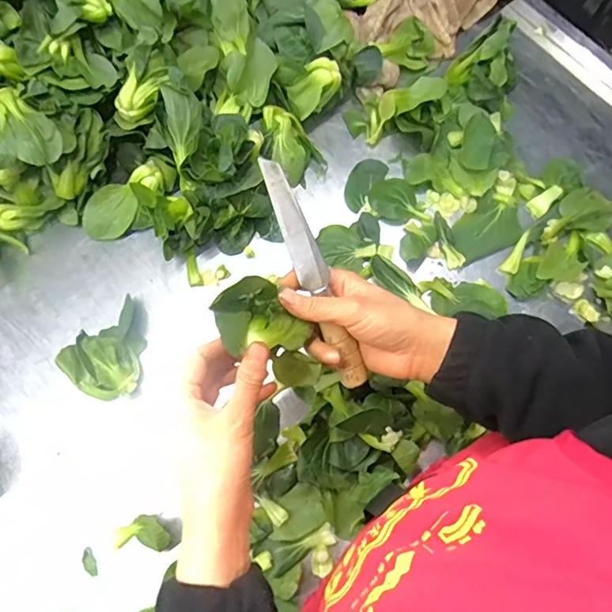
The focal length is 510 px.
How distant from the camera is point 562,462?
0.266 meters

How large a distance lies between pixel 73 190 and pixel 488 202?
19.03 inches

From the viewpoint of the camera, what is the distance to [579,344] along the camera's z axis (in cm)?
37.7

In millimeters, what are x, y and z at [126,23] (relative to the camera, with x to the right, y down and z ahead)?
(-201, -315, 565)

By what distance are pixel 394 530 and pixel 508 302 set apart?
35.3cm

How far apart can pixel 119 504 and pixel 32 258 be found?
316 mm

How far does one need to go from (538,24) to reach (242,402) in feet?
2.106

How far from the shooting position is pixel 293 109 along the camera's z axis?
2.039 feet

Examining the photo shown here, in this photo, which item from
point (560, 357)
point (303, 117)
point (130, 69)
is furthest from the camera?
point (303, 117)

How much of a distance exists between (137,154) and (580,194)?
0.525 meters

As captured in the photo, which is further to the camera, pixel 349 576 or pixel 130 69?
pixel 130 69

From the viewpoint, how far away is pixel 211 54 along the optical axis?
2.021ft

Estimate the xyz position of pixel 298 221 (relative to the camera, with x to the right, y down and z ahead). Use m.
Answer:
(-0.006, -0.067, 0.404)

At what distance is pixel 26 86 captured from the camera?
527 millimetres

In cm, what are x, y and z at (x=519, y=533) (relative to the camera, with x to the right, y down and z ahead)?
(9.7, 10.4, 23.1)

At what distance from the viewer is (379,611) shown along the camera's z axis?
9.62 inches

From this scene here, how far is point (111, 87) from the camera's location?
562mm

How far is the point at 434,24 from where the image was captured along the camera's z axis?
660mm

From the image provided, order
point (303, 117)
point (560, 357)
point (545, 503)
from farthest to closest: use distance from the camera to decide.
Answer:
point (303, 117)
point (560, 357)
point (545, 503)

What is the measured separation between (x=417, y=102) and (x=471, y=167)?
99mm

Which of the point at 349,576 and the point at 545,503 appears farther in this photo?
the point at 349,576

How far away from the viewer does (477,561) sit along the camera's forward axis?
0.230 meters

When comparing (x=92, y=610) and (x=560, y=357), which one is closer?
(x=560, y=357)
